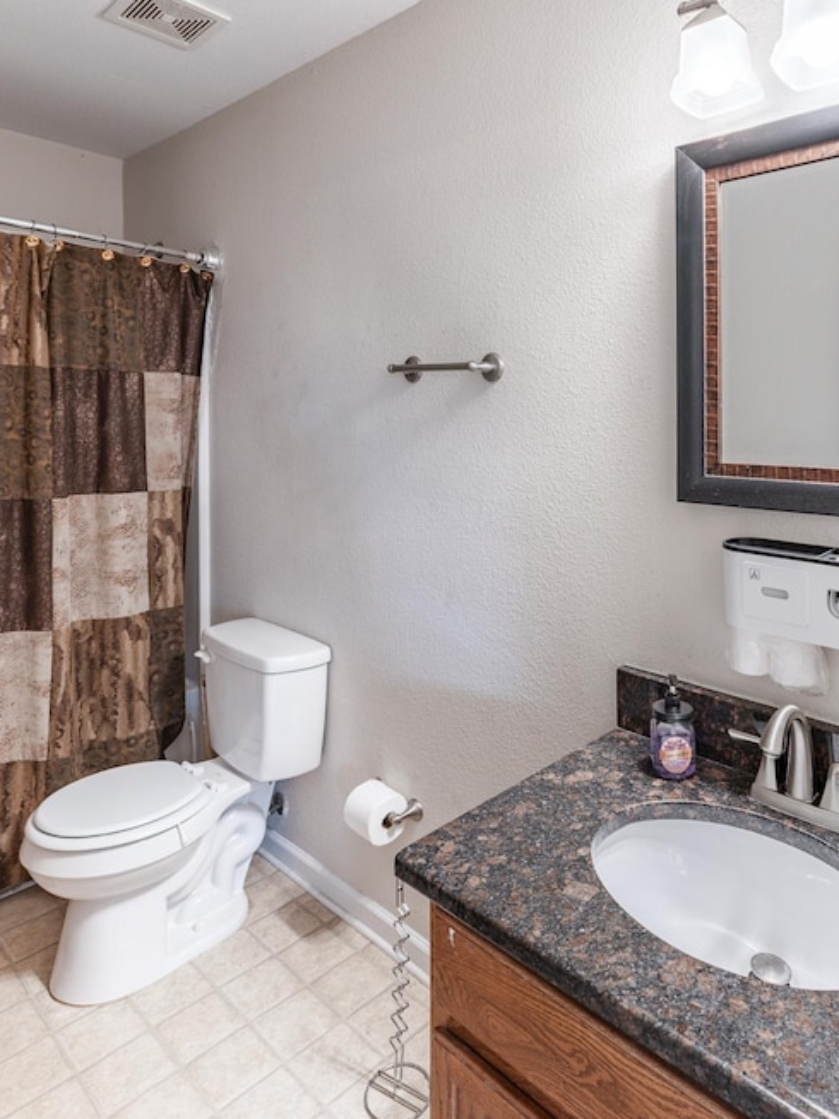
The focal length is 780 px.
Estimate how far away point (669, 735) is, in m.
1.223
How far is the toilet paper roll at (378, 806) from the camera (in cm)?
181.3
